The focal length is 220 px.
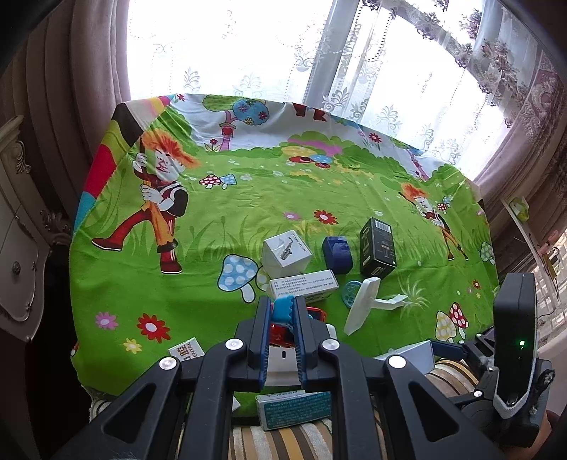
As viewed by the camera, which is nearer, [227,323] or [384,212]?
[227,323]

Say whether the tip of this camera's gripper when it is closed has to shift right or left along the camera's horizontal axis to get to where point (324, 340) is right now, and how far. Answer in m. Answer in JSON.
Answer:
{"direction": "right", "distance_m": 0.018}

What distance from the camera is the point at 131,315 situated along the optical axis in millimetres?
173

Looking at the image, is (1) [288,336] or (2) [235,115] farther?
(2) [235,115]

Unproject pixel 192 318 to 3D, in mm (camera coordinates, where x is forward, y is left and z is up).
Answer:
(208, 92, -78)

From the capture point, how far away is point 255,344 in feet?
0.266

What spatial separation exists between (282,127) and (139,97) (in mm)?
427

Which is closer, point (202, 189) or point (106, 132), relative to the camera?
point (106, 132)

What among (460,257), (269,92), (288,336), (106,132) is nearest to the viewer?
(288,336)

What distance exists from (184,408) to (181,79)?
67.9cm

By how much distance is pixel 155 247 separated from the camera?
0.244 meters

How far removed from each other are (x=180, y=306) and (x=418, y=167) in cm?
75.0

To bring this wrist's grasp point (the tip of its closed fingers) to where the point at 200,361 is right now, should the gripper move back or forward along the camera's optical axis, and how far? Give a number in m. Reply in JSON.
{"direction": "back", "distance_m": 0.058}

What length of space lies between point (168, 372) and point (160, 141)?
1.213ft

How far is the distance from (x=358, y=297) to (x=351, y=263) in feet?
0.235

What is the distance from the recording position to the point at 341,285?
0.900 ft

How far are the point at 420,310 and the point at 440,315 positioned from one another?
5.2 cm

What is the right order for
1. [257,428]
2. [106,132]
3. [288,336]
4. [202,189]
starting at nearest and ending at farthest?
[288,336] < [257,428] < [106,132] < [202,189]

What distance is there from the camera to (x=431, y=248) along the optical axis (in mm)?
371

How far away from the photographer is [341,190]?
16.09 inches

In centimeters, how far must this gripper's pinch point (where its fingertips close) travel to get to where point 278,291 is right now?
8.1

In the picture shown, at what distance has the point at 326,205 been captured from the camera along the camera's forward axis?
369 millimetres

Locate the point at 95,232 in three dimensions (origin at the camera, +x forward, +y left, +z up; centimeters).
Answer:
(18.2, 20.8, 1.4)

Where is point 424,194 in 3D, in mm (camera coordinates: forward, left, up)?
(517, -415, 145)

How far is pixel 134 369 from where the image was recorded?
142 mm

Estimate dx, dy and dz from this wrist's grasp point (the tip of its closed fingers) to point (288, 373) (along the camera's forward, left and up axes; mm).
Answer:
(48, -8, -86)

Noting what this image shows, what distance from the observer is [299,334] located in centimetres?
8.8
